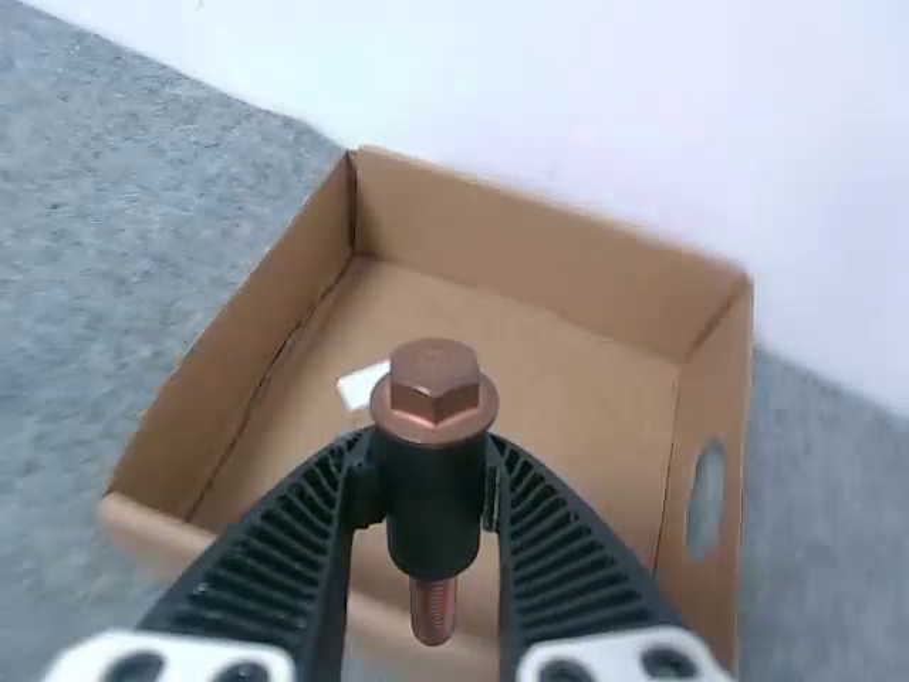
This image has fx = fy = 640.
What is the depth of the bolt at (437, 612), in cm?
14.5
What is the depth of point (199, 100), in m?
0.410
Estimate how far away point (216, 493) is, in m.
0.258
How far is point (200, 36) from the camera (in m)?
0.392
